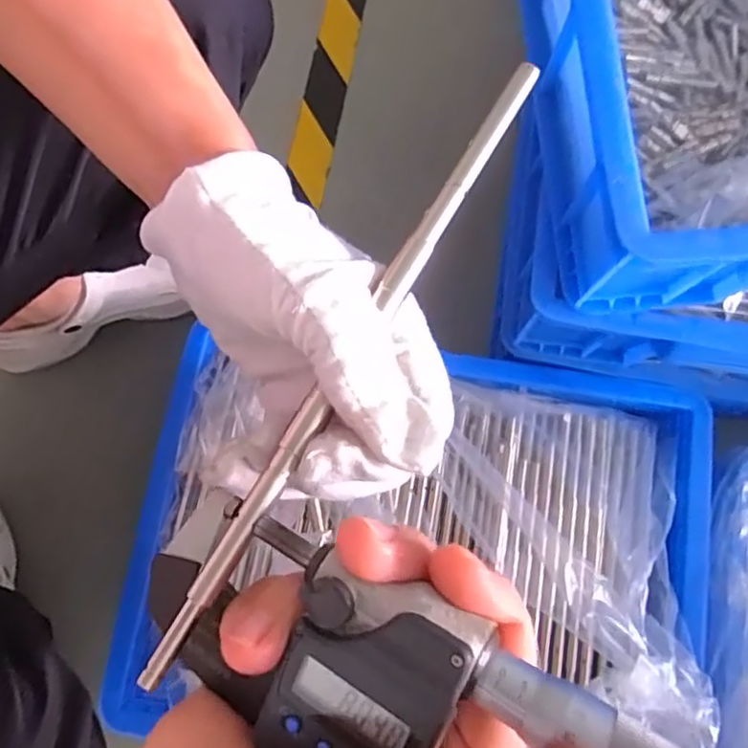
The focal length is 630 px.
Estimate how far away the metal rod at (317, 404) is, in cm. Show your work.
Endpoints: (535, 64), (139, 687)
Real span: about 21.6 cm
Apparent span = sqrt((535 - 139)^2 + (687 - 64)^2) = 738 px
Distance from the camera = focal length * real span / apparent span = 630 * 21.6 / 738 = 18.4 cm
